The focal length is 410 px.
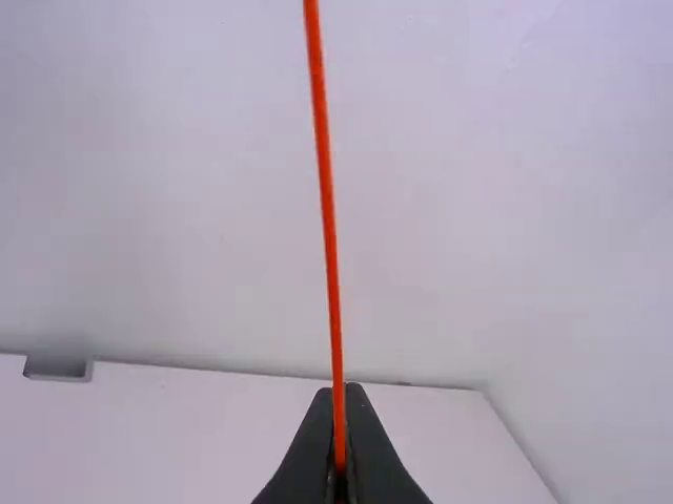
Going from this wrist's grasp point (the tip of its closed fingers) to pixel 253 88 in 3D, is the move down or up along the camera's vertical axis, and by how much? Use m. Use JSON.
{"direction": "up", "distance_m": 0.196}

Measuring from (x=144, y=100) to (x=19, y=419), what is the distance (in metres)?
0.33

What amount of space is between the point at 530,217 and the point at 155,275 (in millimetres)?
545

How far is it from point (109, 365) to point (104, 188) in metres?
0.23

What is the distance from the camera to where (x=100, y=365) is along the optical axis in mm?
491

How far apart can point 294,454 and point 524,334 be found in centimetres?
89.6

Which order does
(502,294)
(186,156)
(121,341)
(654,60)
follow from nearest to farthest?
(186,156) < (121,341) < (654,60) < (502,294)

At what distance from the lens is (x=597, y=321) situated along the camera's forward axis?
2.490 ft

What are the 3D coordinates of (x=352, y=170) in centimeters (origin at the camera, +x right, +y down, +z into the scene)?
(1.7, -10.1, 48.2)

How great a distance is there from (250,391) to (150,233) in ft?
0.88

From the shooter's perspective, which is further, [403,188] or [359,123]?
[403,188]

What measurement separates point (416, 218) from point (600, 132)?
302mm

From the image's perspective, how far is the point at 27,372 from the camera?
0.44 meters

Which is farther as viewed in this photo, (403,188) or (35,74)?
(403,188)

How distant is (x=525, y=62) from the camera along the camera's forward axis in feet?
1.56

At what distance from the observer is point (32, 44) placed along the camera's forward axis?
317mm

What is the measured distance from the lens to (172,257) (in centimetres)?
46.6

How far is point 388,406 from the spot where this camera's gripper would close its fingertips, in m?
0.66

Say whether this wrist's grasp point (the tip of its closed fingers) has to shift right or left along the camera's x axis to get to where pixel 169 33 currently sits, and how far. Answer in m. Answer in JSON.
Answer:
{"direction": "left", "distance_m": 0.142}

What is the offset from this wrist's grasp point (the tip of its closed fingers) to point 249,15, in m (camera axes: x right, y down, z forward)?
(-0.077, -0.246, 0.262)

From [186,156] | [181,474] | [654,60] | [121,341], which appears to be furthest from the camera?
[654,60]

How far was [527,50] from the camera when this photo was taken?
46.8 centimetres

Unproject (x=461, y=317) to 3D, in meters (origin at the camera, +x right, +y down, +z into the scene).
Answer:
(0.220, 0.109, 0.737)

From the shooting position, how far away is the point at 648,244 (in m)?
0.72

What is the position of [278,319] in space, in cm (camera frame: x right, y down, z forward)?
(-8.4, 8.8, 58.0)

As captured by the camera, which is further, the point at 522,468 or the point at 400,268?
the point at 522,468

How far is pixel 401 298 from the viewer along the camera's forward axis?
0.65 m
